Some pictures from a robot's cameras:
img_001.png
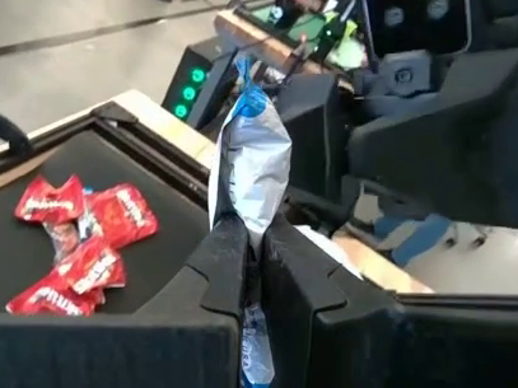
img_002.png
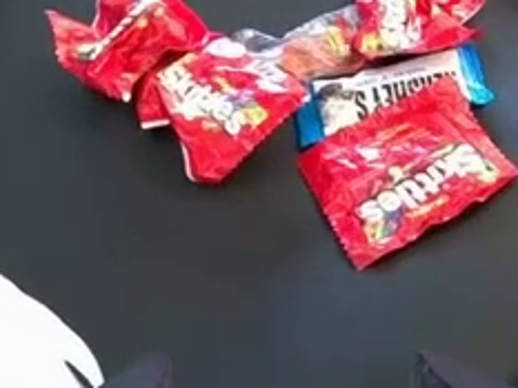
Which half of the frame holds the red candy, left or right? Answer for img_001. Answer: Left.
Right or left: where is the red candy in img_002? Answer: Right.
